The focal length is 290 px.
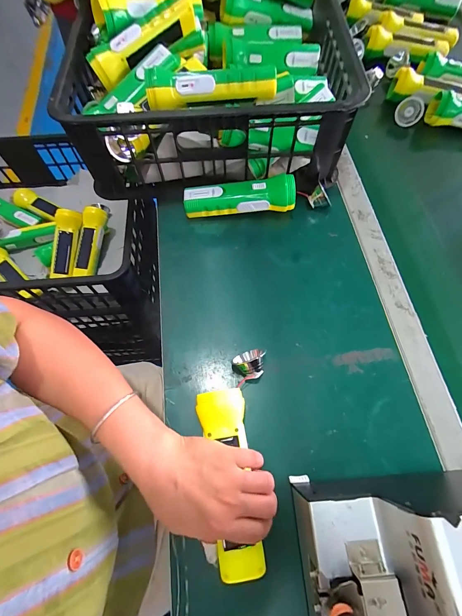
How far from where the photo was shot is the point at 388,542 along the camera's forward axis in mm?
220

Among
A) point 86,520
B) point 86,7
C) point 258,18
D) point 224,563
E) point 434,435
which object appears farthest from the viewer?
point 258,18

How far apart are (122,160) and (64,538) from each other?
0.428 metres

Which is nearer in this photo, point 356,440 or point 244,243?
point 356,440

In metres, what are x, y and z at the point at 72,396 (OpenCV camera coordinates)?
(-0.157, 0.087, 0.283)

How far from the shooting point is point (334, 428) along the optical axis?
1.070ft

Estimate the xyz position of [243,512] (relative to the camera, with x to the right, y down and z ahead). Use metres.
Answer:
(0.011, 0.179, 0.252)

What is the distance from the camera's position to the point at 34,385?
278 mm

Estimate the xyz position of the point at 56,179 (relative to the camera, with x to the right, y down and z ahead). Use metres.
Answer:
(-0.463, -0.341, 0.763)

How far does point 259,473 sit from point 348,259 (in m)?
0.303

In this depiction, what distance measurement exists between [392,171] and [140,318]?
660 mm

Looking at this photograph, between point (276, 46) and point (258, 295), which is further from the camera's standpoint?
point (276, 46)

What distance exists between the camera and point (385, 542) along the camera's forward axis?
8.73 inches

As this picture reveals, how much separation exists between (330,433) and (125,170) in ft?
1.500

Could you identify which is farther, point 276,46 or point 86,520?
point 276,46

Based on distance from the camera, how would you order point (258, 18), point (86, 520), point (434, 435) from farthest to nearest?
point (258, 18)
point (434, 435)
point (86, 520)

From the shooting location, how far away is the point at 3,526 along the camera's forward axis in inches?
7.31

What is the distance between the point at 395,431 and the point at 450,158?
0.585 meters

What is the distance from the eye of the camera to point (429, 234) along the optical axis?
72.5 centimetres

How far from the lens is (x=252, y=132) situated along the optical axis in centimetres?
38.1

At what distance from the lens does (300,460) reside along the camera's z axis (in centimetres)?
31.5

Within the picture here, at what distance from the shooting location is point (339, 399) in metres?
0.339

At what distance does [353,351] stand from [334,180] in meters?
0.287
